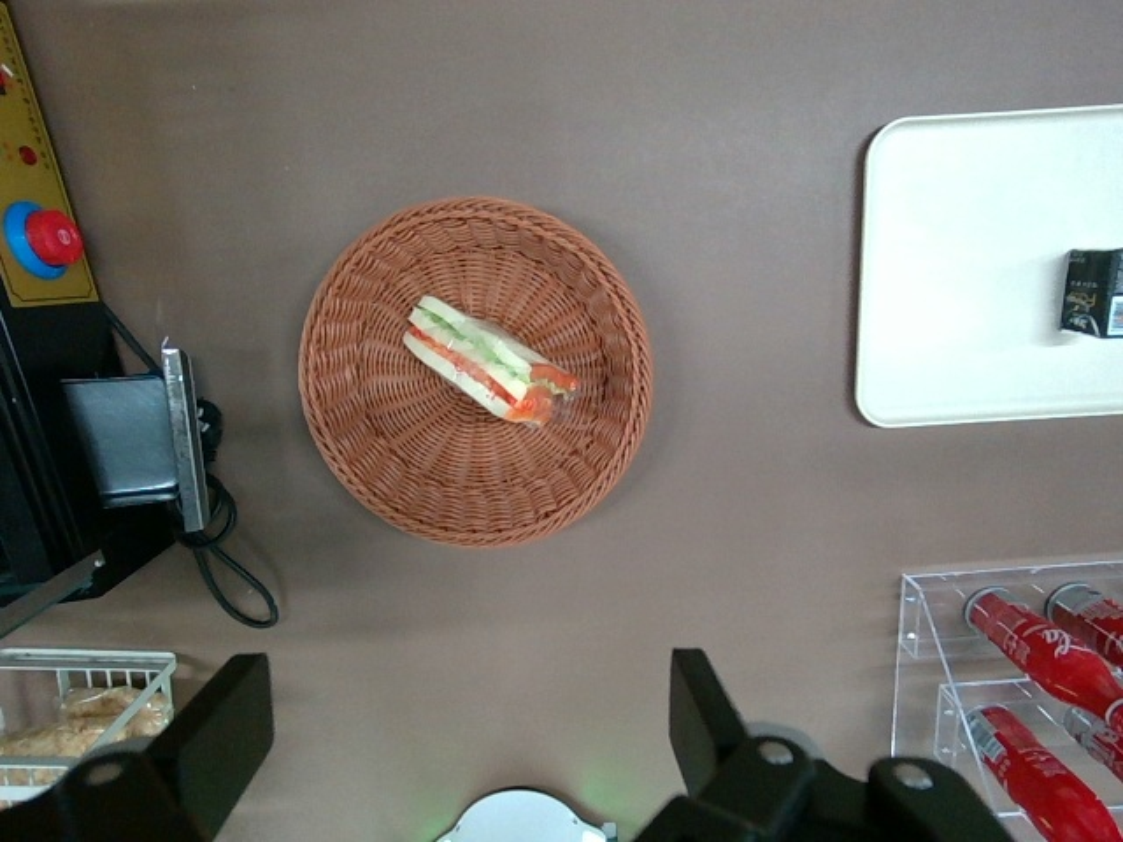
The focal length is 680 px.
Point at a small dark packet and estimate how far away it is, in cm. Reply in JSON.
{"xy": [1092, 292], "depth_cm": 57.1}
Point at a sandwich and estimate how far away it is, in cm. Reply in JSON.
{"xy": [488, 356], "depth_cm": 51.1}
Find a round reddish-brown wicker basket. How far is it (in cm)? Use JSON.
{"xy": [406, 476], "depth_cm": 61.9}
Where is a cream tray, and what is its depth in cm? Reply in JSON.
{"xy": [965, 264], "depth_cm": 59.5}
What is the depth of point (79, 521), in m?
0.522
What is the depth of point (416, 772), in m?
0.726
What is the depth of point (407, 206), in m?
0.585
